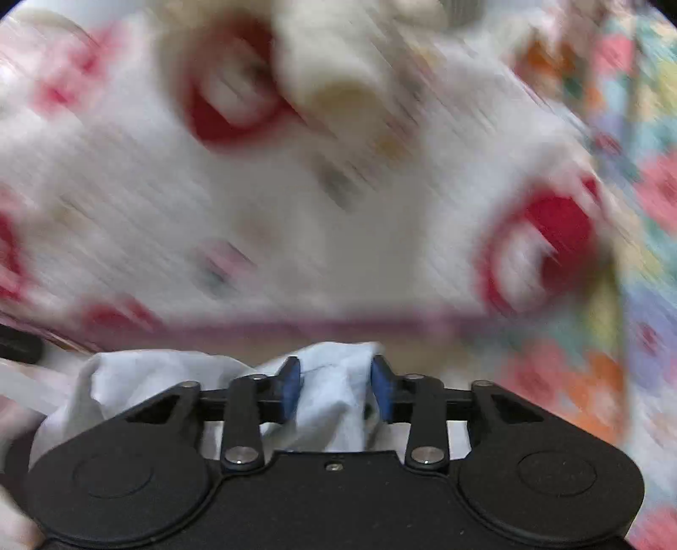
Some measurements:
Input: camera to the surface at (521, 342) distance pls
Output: 0.450 m
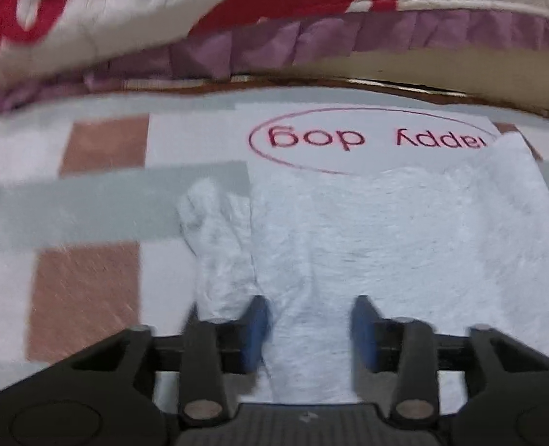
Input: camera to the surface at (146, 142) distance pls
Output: 0.261 m
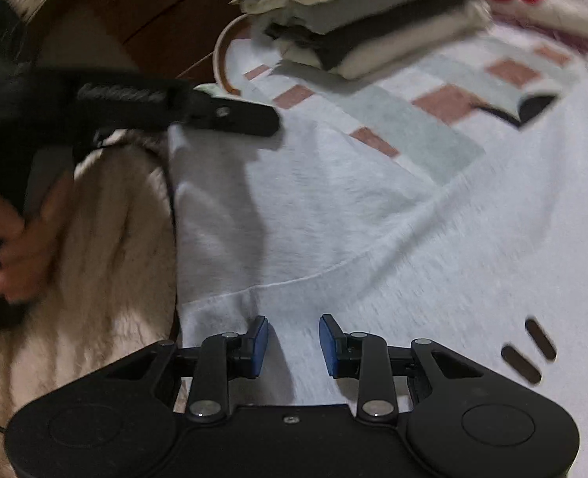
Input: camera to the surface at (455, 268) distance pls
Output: 0.171 m
